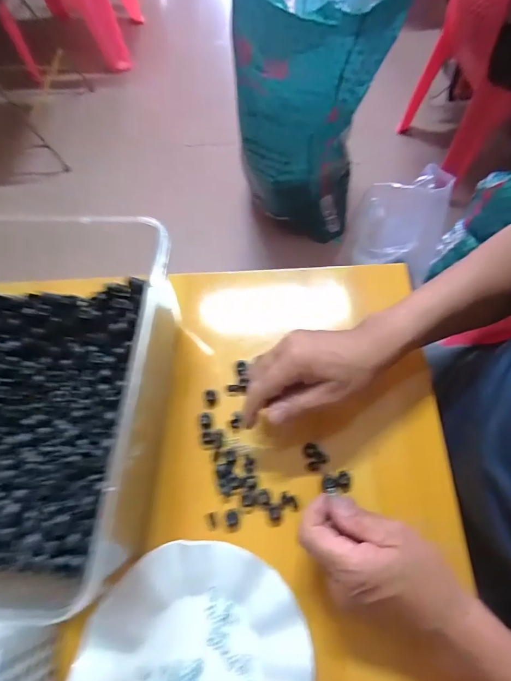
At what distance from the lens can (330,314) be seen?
0.515 metres

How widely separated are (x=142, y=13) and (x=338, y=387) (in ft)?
6.426

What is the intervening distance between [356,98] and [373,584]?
0.875m

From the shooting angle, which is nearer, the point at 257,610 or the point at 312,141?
the point at 257,610

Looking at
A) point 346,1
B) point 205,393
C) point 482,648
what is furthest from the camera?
point 346,1

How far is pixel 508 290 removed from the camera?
358 millimetres

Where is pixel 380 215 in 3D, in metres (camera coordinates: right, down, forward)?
(0.290, -0.283, 0.884)

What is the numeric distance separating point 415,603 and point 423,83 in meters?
1.330

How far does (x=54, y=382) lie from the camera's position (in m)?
0.442

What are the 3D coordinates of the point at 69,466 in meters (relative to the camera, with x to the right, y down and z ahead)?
(-0.150, 0.105, 0.344)

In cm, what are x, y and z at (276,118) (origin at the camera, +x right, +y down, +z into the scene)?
(5.0, -45.2, 81.8)

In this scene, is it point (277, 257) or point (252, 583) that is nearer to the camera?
point (252, 583)

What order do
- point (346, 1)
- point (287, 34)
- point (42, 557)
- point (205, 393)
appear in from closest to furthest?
point (42, 557)
point (205, 393)
point (287, 34)
point (346, 1)

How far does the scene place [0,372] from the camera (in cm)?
44.2

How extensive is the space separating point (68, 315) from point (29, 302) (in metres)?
0.040

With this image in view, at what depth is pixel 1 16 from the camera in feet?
4.191

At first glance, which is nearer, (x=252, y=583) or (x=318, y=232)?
(x=252, y=583)

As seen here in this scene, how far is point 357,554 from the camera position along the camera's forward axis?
286mm

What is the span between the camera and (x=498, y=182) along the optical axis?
805mm

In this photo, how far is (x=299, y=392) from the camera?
0.349 meters

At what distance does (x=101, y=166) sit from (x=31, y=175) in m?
0.614

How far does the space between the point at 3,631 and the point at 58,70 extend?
5.706 ft

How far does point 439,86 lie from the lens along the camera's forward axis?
1247 millimetres
